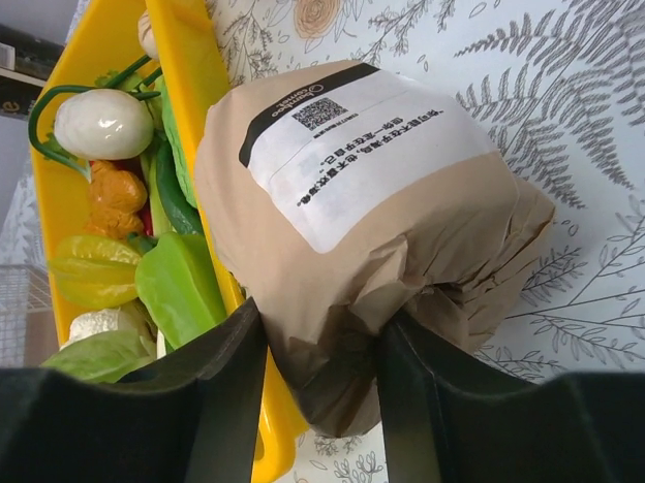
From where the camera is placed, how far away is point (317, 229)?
109 mm

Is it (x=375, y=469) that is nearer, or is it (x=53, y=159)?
(x=375, y=469)

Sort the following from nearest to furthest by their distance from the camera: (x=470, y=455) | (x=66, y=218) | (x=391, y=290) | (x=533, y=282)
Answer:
(x=470, y=455) < (x=391, y=290) < (x=533, y=282) < (x=66, y=218)

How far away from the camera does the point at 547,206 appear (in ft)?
0.416

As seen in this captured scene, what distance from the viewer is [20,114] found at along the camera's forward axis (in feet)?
1.592

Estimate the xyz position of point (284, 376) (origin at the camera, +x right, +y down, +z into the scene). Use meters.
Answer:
(-0.011, 0.041, 0.123)

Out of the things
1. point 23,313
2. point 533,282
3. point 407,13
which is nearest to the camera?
point 533,282

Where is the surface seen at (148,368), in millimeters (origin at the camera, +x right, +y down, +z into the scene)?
(-33, 25, 77)

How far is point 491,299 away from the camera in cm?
13.7

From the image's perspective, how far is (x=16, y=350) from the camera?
0.635 meters

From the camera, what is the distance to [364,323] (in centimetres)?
11.3

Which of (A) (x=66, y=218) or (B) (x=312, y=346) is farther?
(A) (x=66, y=218)

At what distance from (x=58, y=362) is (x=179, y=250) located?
11.6 cm

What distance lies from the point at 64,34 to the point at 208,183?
0.551 m

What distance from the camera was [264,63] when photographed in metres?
0.292

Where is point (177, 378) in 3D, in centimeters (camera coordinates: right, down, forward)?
(-2.5, 2.4, 7.0)

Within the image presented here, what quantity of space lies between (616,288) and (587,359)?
0.032m

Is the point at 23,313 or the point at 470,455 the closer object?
the point at 470,455

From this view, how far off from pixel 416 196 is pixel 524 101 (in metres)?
0.118

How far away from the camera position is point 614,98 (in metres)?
0.164

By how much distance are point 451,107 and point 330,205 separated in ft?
0.172

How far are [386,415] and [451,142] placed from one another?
7.7 cm

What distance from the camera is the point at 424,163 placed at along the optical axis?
11.0 cm
